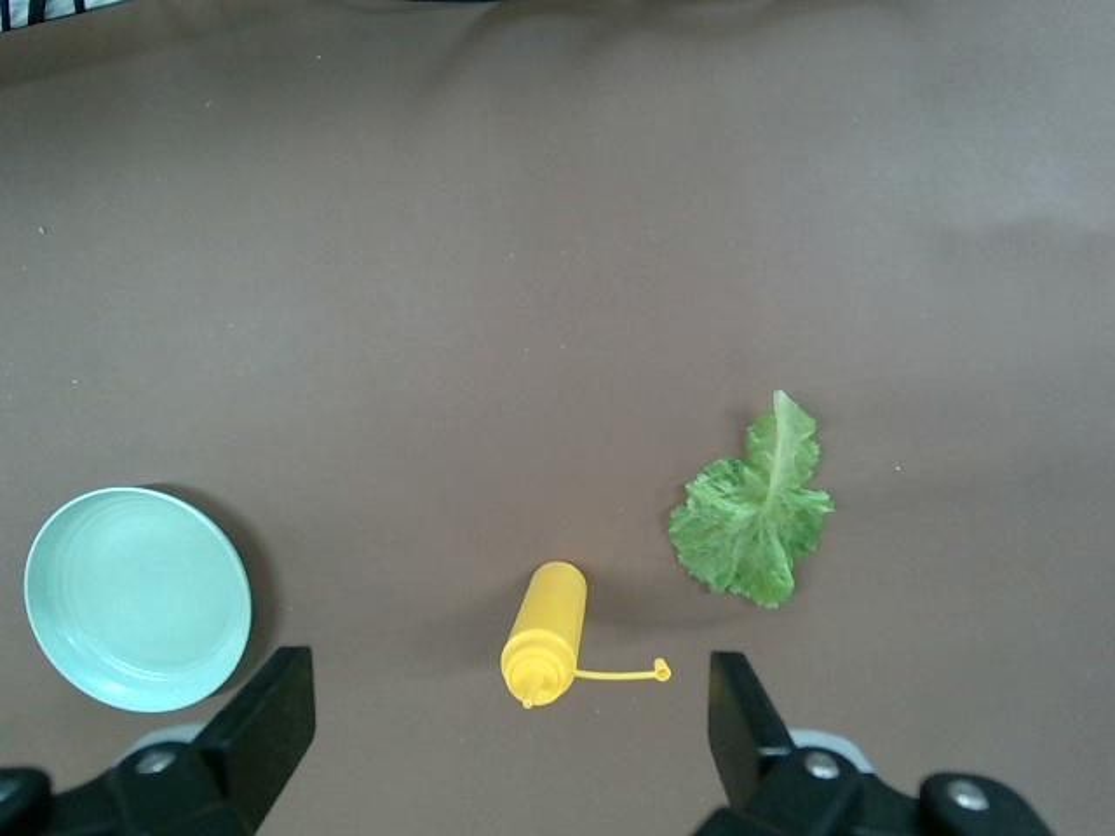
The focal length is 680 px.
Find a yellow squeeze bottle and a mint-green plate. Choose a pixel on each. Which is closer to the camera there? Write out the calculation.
Yellow squeeze bottle: at (547, 631), depth ~ 42.4 cm
Mint-green plate: at (136, 600), depth ~ 58.1 cm
Depths: 42.4 < 58.1
Closer: yellow squeeze bottle
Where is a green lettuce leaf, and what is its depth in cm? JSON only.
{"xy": [753, 516], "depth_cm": 52.1}
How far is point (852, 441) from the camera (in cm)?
52.5
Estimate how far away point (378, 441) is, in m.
0.553
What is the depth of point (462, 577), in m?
0.563
